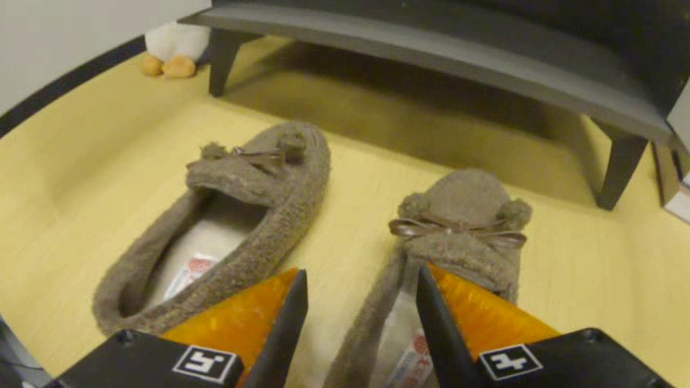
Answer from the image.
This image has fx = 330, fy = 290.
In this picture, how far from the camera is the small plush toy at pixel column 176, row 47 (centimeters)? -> Somewhere near 37.0 centimeters.
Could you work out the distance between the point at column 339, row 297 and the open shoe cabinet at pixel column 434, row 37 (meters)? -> I'd say 0.231 meters.
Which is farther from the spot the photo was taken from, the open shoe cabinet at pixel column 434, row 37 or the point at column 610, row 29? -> The point at column 610, row 29 is the more distant one.
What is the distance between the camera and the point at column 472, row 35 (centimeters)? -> It's 23.9 centimeters away.
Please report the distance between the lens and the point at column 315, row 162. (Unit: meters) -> 0.222 meters, roughly.
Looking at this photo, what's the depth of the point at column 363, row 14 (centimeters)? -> About 25.6 centimeters from the camera.
